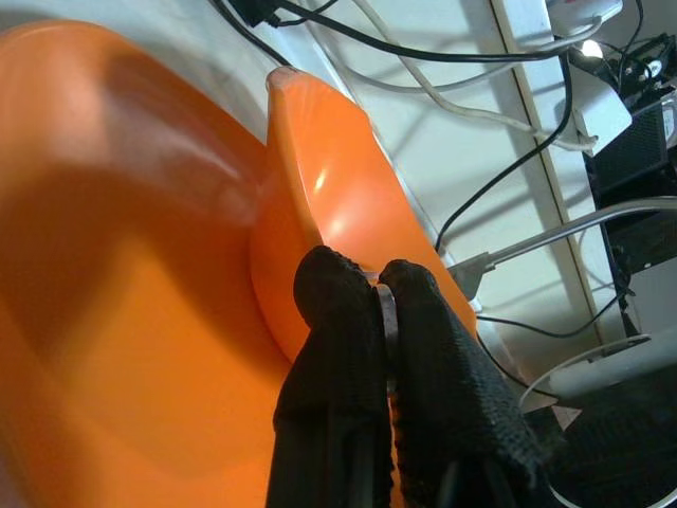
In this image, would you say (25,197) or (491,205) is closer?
(25,197)

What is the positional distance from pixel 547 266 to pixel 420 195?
26.0 centimetres

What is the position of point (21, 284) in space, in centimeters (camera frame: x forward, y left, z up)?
(11.7, 9.0, -0.9)

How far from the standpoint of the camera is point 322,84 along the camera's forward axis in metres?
0.209

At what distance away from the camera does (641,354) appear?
673 millimetres

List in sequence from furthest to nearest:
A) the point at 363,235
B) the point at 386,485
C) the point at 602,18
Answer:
the point at 602,18, the point at 363,235, the point at 386,485

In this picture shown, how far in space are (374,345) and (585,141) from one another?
0.484 m

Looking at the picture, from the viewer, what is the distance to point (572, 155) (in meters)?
0.493

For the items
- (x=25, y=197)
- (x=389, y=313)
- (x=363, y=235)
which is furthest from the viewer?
(x=363, y=235)

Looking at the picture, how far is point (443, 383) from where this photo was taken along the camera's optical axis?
0.062 meters

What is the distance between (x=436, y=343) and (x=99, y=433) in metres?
0.104

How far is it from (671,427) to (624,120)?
44.5 cm

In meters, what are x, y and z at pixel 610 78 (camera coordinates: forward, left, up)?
(0.452, -0.291, 0.188)

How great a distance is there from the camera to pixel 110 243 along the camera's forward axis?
0.460ft

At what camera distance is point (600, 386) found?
2.222 feet

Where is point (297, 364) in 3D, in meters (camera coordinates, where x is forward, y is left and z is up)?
(0.069, 0.007, -0.018)

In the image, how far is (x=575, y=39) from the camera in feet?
1.307

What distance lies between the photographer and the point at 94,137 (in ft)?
0.504

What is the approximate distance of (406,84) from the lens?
1.473 feet

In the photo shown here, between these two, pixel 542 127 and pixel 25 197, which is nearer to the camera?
pixel 25 197

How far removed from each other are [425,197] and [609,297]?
36.8 cm

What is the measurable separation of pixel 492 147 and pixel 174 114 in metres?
0.415

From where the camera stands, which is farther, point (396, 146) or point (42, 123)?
point (396, 146)
